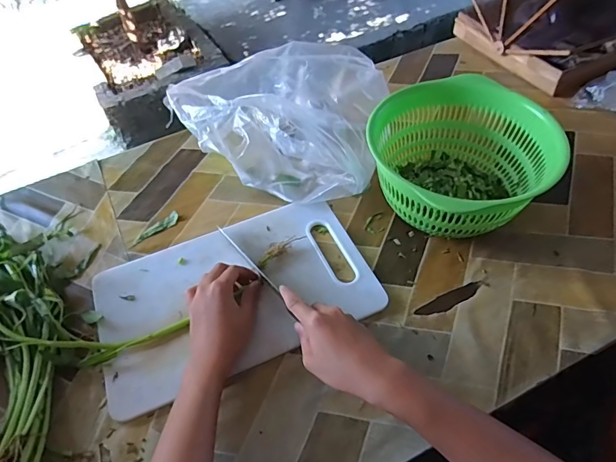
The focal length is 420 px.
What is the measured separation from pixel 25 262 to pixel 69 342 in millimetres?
138

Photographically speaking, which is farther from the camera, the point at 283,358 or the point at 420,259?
the point at 420,259

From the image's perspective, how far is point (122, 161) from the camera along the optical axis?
68.7 centimetres

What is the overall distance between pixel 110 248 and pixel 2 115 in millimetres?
2206

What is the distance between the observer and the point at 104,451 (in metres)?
0.419

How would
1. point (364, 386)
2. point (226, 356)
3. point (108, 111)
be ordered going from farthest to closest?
point (108, 111) → point (226, 356) → point (364, 386)

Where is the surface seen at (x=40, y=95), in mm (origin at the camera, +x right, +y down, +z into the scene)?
(-1418, -718, 2201)

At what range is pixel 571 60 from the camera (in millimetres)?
719

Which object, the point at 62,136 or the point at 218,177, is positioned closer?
the point at 218,177

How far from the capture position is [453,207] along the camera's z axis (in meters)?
0.456

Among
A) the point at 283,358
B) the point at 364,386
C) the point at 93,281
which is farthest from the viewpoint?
the point at 93,281

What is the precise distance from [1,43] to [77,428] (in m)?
2.323

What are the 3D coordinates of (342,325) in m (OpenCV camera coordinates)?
(0.033, 0.092, 0.413)

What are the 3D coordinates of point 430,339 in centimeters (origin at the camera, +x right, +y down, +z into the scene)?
(13.7, 12.2, 48.1)

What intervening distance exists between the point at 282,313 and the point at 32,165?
2.198 metres

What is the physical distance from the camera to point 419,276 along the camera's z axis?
1.746 ft

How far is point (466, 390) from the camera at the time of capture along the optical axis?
17.57 inches

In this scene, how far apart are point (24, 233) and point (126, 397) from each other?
0.324 m

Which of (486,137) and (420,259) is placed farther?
(486,137)

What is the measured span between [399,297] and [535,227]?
21.9 centimetres

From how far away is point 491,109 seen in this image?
58.2 centimetres

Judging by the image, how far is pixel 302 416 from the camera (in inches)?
17.17

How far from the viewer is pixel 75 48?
2.358 meters
